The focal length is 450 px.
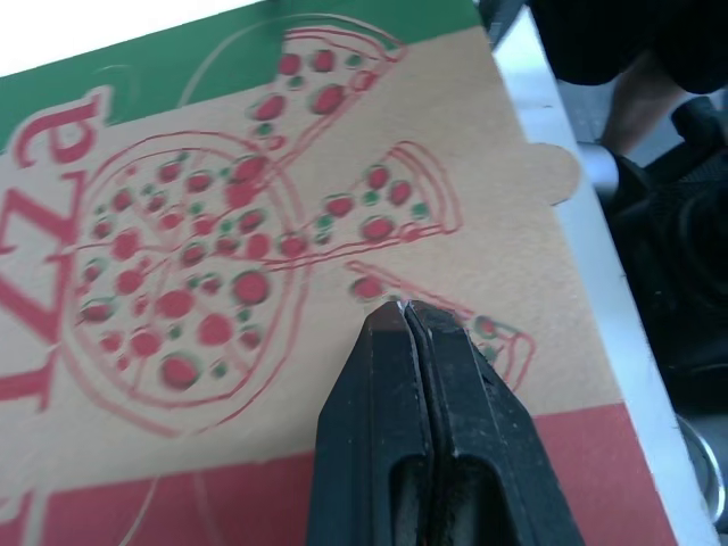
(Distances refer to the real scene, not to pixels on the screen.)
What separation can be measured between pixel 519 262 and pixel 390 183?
1.51 inches

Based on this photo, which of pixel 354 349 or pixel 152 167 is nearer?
pixel 354 349

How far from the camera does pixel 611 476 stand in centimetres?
8.3

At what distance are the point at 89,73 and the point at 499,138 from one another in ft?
0.468

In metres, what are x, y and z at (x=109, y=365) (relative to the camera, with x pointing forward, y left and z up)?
(0.115, 0.066, -0.024)

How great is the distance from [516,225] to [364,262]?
3.7 cm

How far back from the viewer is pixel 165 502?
0.321ft

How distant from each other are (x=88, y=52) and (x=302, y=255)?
121 millimetres

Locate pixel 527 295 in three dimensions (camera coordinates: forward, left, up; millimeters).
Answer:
(100, -36, -5)

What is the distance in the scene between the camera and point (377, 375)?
6.7 centimetres

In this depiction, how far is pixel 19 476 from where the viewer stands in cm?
10.6

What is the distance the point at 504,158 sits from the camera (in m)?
0.113

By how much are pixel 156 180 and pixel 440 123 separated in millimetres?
86

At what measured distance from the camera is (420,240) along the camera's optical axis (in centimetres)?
11.0

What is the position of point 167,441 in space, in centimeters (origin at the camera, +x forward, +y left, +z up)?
(10.4, 4.6, -4.0)

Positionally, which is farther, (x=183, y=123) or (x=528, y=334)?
(x=183, y=123)

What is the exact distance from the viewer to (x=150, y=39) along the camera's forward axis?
156 millimetres

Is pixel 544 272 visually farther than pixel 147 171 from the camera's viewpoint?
No

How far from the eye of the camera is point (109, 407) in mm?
111

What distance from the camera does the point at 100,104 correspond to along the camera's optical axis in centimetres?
15.1

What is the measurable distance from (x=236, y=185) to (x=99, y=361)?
0.059m
